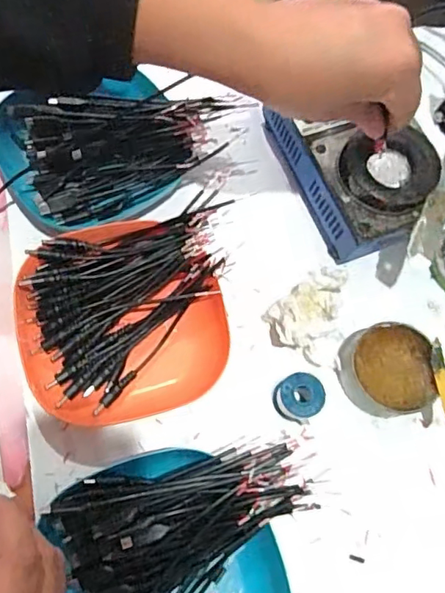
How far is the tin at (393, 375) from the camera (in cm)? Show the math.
Opposite edges: (337, 371), (433, 371)
Actual size ≈ 6.8 cm
Size in the image = 433 − 337 = 96 px
Focal length ≈ 540 px
Distance from the camera = focal length × actual size ÷ size in the image = 540 × 6.8 ÷ 96 = 38.2 cm
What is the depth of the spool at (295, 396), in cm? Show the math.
Opposite edges: (272, 396), (326, 396)
Actual size ≈ 3.7 cm
Size in the image = 326 − 272 = 54 px
Distance from the camera = focal length × actual size ÷ size in the image = 540 × 3.7 ÷ 54 = 37.0 cm
